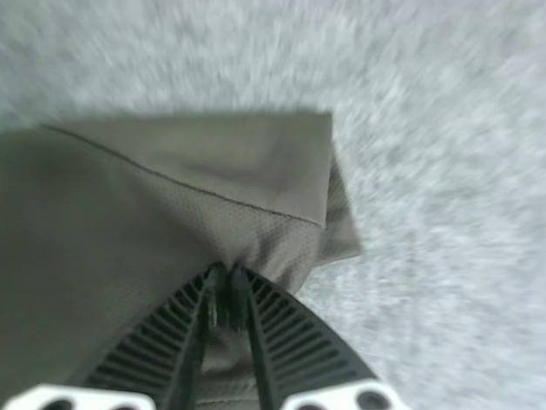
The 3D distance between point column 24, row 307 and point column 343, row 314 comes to 105 mm.
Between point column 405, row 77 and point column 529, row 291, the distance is 94 mm.
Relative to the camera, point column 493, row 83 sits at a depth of 160 mm.
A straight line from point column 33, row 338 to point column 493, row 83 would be 190 mm long.
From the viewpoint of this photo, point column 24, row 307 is 123 mm away.
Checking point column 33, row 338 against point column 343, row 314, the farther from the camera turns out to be point column 343, row 314.
